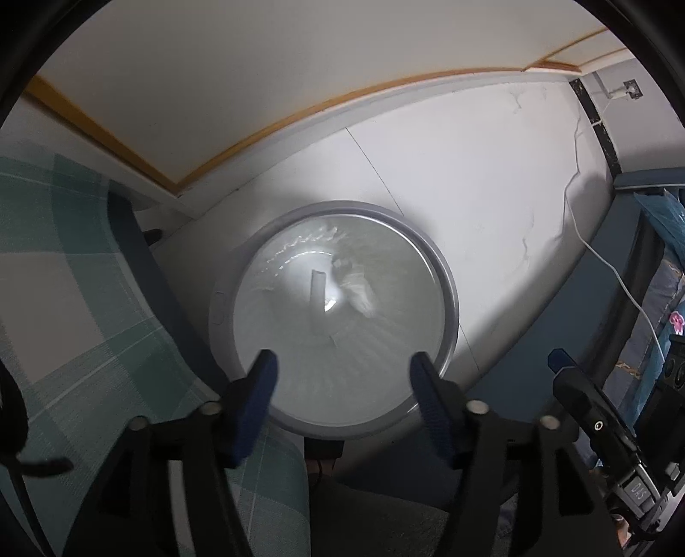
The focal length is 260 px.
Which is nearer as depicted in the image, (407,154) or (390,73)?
(390,73)

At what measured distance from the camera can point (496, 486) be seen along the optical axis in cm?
4.1

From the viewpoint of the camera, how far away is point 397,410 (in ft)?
0.621

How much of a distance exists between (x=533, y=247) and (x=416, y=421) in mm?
419

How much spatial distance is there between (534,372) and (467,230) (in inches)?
10.64

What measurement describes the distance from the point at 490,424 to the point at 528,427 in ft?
0.062

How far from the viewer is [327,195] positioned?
1.150 ft

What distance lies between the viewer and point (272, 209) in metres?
0.339

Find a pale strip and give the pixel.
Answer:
[319,287]

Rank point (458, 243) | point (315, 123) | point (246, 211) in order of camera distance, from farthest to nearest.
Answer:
point (458, 243) → point (246, 211) → point (315, 123)

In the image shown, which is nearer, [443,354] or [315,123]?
[443,354]

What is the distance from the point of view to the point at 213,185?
0.273 meters

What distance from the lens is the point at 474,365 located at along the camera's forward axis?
1.417 feet

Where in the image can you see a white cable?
[617,274]

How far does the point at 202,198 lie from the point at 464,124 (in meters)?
0.460

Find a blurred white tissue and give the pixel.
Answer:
(357, 293)

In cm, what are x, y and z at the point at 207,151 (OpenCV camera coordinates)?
(-12.9, -13.6, 20.3)

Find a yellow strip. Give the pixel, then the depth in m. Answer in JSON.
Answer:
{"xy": [300, 116], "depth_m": 0.242}

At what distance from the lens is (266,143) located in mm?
258

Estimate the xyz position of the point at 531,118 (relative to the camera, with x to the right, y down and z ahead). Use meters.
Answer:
(0.471, -0.432, 0.414)

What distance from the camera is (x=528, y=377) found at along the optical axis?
1.123 ft

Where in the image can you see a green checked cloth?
[72,274]
